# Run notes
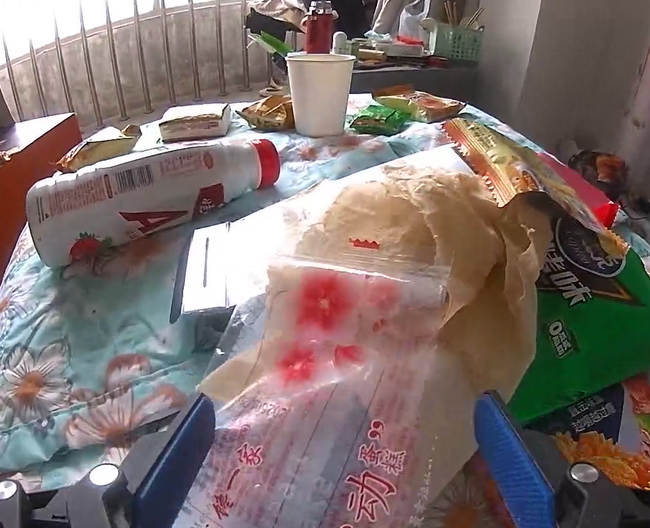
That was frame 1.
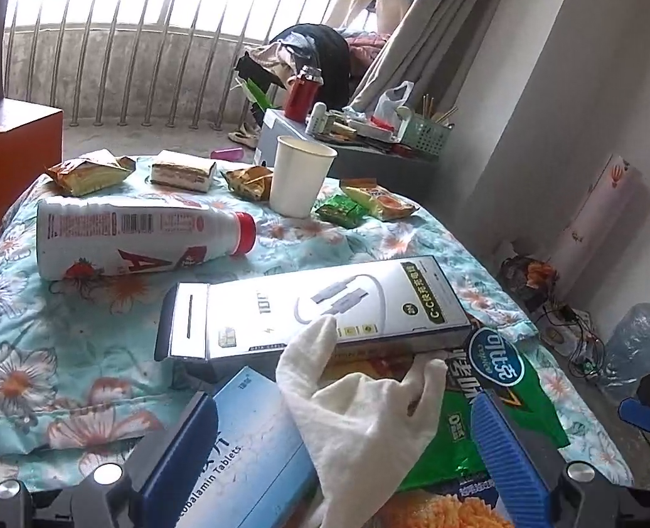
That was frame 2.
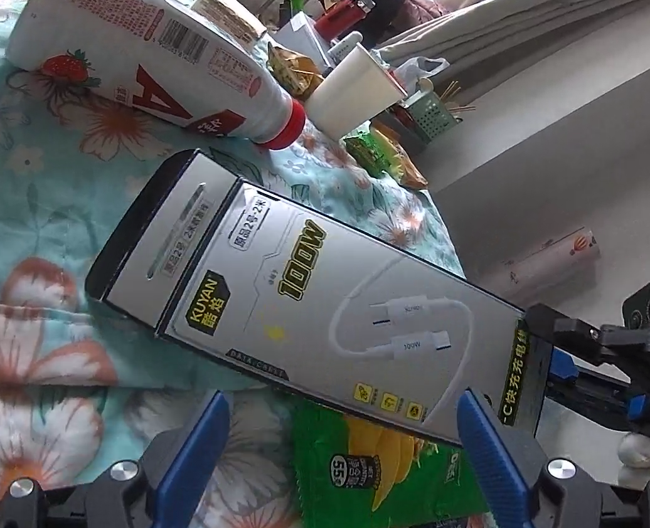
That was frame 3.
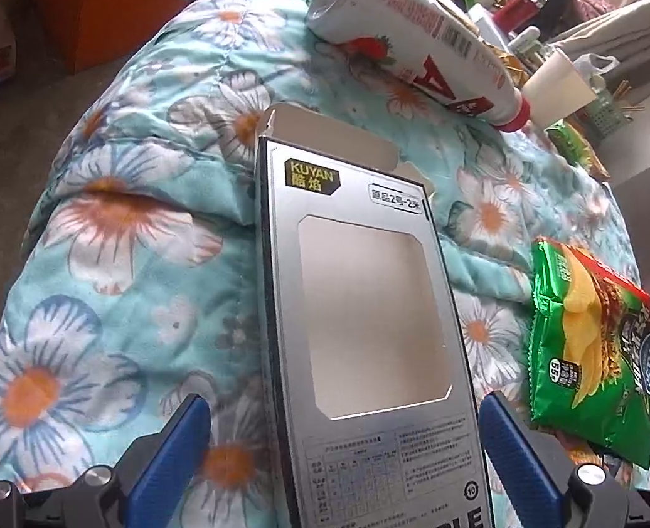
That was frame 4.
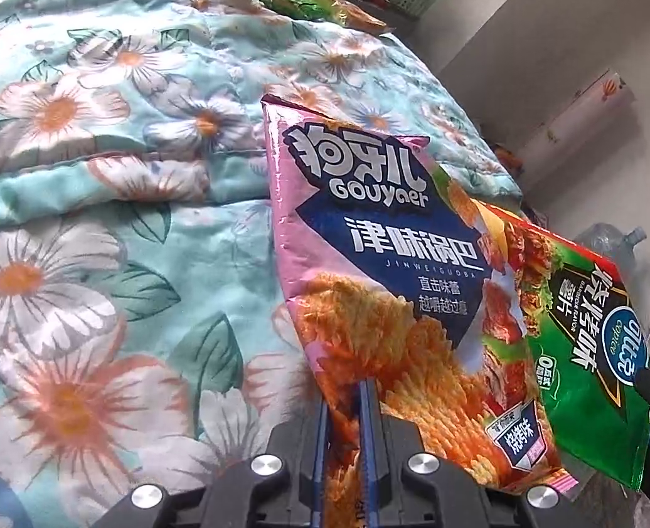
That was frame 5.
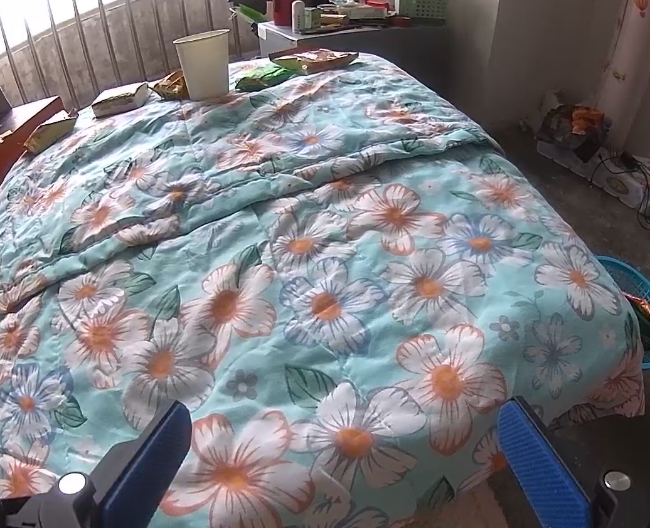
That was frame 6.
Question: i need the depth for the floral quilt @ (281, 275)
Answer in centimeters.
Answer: 25.9cm

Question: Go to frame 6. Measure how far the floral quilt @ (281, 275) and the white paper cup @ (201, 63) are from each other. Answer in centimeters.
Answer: 32.8cm

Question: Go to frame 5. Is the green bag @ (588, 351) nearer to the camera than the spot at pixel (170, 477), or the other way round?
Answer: the spot at pixel (170, 477)

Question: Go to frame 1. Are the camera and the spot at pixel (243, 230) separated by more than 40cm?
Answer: no

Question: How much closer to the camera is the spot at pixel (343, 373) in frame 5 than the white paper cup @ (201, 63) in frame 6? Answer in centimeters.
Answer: 29.8cm

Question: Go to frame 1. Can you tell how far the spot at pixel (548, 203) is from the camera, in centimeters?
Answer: 17.4cm

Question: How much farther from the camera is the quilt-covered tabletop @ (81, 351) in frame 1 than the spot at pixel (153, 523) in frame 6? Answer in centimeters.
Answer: 5.0cm

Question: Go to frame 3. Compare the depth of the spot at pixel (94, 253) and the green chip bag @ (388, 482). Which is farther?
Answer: the green chip bag @ (388, 482)

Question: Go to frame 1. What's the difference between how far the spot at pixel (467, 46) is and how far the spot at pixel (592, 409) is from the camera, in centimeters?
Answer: 97.8cm

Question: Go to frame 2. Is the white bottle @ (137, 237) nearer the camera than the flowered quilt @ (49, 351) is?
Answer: no

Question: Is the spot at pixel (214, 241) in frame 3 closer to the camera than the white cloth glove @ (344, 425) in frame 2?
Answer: yes

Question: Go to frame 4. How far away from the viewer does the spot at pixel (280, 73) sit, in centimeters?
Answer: 18.6cm

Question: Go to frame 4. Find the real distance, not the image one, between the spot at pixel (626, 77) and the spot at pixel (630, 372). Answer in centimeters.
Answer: 151.1cm

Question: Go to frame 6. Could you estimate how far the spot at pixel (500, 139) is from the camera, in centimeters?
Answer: 134.2cm

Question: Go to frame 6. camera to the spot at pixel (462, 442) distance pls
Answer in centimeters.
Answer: 17.8cm

